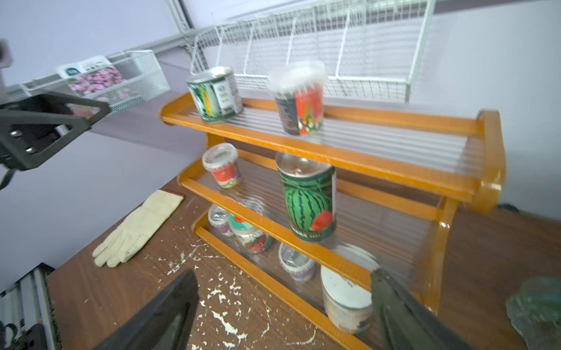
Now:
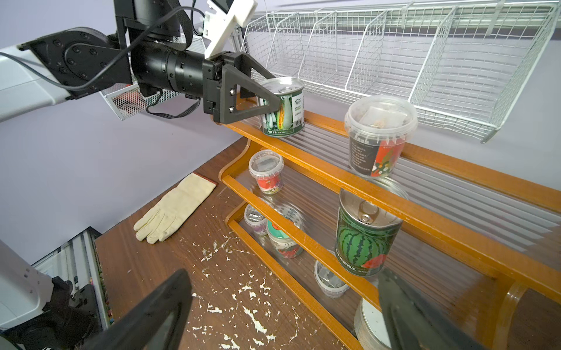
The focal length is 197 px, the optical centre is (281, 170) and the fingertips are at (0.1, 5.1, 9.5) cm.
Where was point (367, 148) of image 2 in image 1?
[288, 105]
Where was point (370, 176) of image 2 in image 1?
[300, 136]
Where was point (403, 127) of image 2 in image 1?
[311, 77]
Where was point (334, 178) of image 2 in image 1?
[267, 142]
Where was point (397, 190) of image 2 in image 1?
[324, 143]
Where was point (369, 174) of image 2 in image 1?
[299, 134]
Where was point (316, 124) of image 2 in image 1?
[258, 107]
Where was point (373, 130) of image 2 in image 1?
[288, 84]
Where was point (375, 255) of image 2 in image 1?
[317, 212]
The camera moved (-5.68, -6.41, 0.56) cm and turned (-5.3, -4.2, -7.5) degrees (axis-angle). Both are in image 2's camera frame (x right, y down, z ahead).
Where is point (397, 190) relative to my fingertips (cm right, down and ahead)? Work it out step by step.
Match in image 1: (324, 143)
Lens distortion: small
Without the rotation = (324, 143) rotated by (5.3, 4.2, 7.5) degrees = (345, 131)
Parallax in y = 131 - 190 = -59 px
Pixels from centre = 131 - 170 = -39 px
Depth = (focal length * move down - pixels from centre * move ahead) / parallax = (197 * (-6.41) - (-39) * 0.56) / (-59) = (-1262.77 - (-21.84)) / (-59) = -1240.93 / (-59) = 21.0 cm
Right of the camera = (x - centre x) * depth / focal length = (397 - 281) * 21.0 / 197 = 12.4 cm
Down from the camera = (y - centre y) * depth / focal length = (190 - 170) * 21.0 / 197 = 2.1 cm
From the fingertips = (right, down, depth) - fingertips = (12.4, 2.1, 21.0) - (0.1, 5.1, 9.5) = (12.3, -3.0, 11.5) cm
If I closed now, would that point be between the fingertips? no
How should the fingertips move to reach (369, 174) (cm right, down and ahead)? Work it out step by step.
Match in image 1: (299, 134)
Lens distortion: small
Without the rotation = (299, 134) rotated by (5.3, 4.2, 7.5) degrees = (320, 118)
Parallax in y = 118 - 174 = -56 px
Pixels from centre = 118 - 170 = -52 px
Depth = (focal length * move down - pixels from centre * move ahead) / parallax = (197 * (-6.41) - (-52) * 0.56) / (-56) = (-1262.77 - (-29.12)) / (-56) = -1233.65 / (-56) = 22.0 cm
Right of the camera = (x - centre x) * depth / focal length = (369 - 281) * 22.0 / 197 = 9.8 cm
Down from the camera = (y - centre y) * depth / focal length = (174 - 170) * 22.0 / 197 = 0.4 cm
From the fingertips = (right, down, depth) - fingertips = (9.8, 0.4, 22.0) - (0.1, 5.1, 9.5) = (9.7, -4.7, 12.5) cm
If I closed now, would that point be between the fingertips? no
